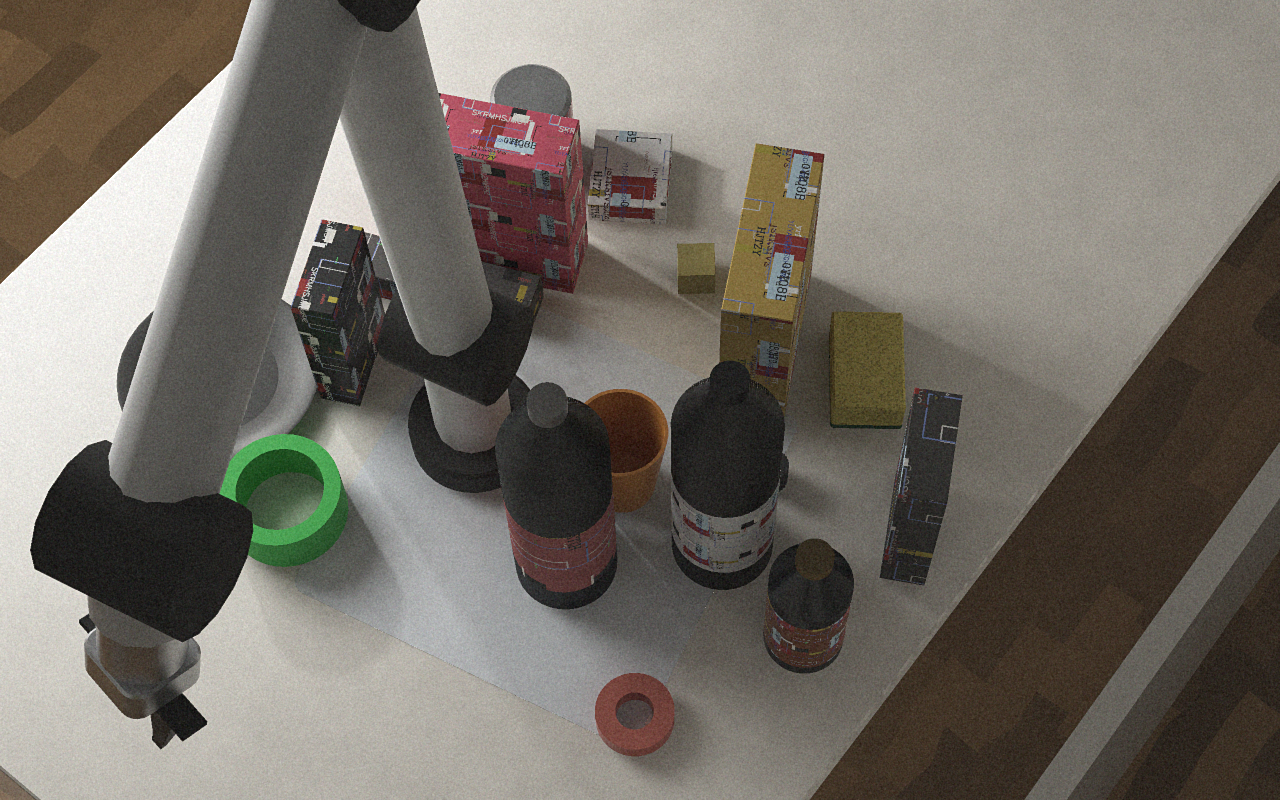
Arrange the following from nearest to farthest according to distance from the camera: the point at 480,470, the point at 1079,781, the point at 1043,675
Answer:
the point at 1079,781 → the point at 480,470 → the point at 1043,675

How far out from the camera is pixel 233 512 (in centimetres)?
123.9

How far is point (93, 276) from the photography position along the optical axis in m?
1.983

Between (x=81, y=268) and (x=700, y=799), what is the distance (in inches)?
30.01

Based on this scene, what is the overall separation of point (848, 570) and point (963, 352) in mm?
318

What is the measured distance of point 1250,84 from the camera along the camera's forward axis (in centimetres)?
205.8

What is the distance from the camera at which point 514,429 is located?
160.9 cm

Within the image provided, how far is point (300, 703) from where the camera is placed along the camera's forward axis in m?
1.793

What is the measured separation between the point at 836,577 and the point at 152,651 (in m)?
0.584

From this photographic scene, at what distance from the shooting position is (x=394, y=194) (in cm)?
144.7

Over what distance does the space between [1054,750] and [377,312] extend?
3.873 feet

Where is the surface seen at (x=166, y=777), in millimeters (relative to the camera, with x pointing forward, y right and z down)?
(1766, -391, 312)

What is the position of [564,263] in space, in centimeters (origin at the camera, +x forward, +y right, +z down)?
(191.8, -6.8, -12.3)

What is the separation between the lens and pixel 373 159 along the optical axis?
1407 mm

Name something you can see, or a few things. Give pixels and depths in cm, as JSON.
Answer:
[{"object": "sponge", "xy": [867, 370], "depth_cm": 188.1}]

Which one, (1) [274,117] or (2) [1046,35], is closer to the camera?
(1) [274,117]

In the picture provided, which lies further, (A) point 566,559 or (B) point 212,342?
(A) point 566,559

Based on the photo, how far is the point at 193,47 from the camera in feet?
10.380
